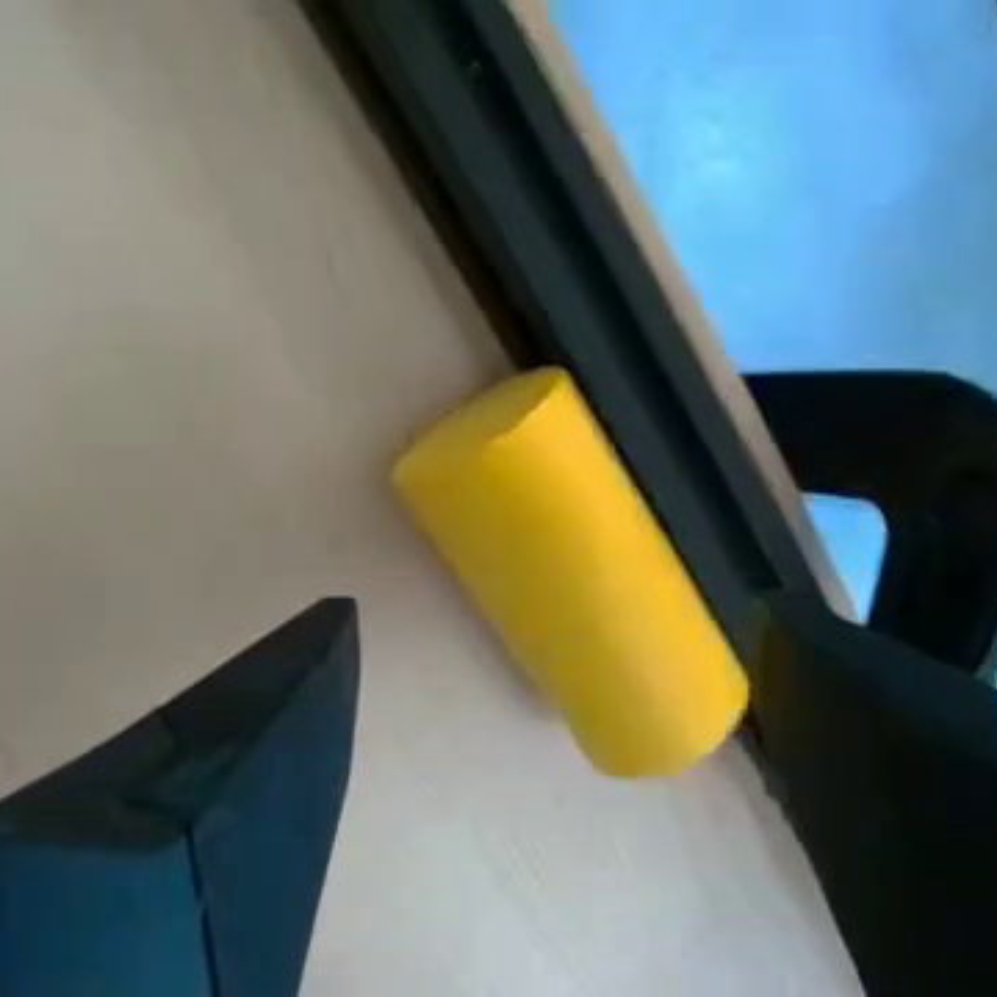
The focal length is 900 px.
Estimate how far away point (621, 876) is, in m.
0.17
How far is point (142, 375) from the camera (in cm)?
13.7
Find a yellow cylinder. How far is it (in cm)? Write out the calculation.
Pixel: (524, 499)
Opposite edges: (465, 404), (690, 763)
Apparent span = sqrt((690 - 465)^2 + (763 - 404)^2) = 424 px
Actual span: about 7.0 cm
Distance = focal length * actual span / apparent span = 900 * 7.0 / 424 = 14.9 cm
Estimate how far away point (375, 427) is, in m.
0.15
